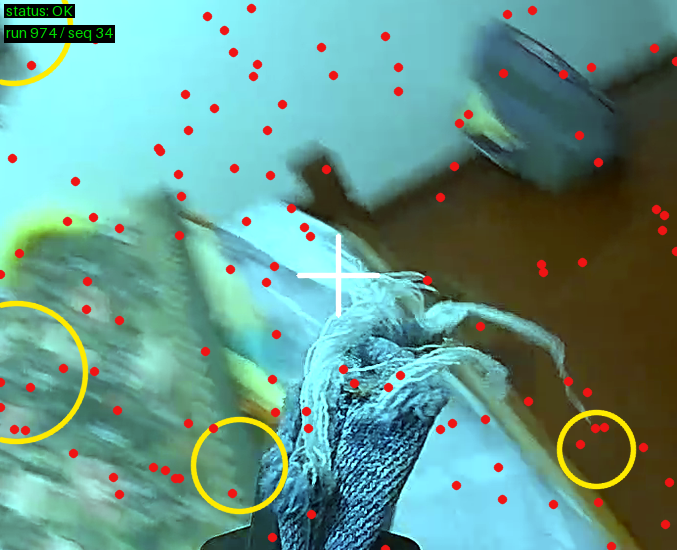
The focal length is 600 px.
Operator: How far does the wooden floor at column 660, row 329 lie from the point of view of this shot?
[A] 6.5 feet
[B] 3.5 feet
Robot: [B]
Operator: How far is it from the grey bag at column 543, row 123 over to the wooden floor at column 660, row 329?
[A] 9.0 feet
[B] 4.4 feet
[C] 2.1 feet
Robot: [C]
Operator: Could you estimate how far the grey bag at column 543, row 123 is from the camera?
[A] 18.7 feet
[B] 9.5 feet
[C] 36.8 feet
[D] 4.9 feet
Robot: [D]
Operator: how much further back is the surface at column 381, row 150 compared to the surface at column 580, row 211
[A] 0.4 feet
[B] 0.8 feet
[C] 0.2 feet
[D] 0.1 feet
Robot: [B]
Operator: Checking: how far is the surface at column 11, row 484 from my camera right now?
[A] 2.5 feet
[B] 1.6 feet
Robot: [B]
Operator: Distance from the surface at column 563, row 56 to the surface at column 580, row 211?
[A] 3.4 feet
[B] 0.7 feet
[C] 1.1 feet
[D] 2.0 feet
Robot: [D]
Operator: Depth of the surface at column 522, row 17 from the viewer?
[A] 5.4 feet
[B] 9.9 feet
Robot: [A]
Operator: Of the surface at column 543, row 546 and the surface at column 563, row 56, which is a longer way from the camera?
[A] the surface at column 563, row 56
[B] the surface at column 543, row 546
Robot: [A]
